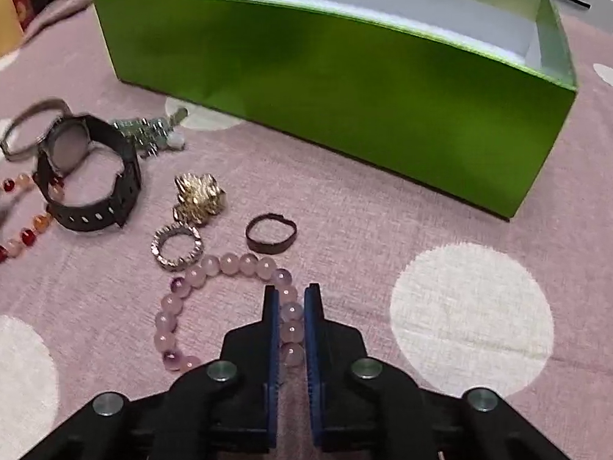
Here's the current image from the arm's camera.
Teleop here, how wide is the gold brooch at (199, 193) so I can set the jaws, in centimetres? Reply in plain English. The gold brooch at (199, 193) has a width of 2.1 cm.
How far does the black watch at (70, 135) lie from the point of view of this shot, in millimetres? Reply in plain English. The range from the camera to the black watch at (70, 135) is 179 mm.
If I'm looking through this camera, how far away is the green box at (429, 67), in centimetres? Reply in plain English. The camera is separated from the green box at (429, 67) by 13.0 cm.
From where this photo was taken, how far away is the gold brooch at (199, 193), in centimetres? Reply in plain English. Along the camera's viewing axis, the gold brooch at (199, 193) is 15.9 cm out.
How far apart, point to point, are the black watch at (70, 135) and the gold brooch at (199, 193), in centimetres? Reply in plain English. The gold brooch at (199, 193) lies at a distance from the black watch at (70, 135) of about 9.1 cm.
